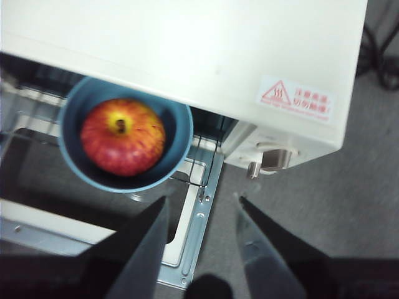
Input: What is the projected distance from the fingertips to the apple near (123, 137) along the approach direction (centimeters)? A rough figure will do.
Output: 11 centimeters.
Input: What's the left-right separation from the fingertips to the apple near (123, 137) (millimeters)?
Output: 70 millimeters to the left.
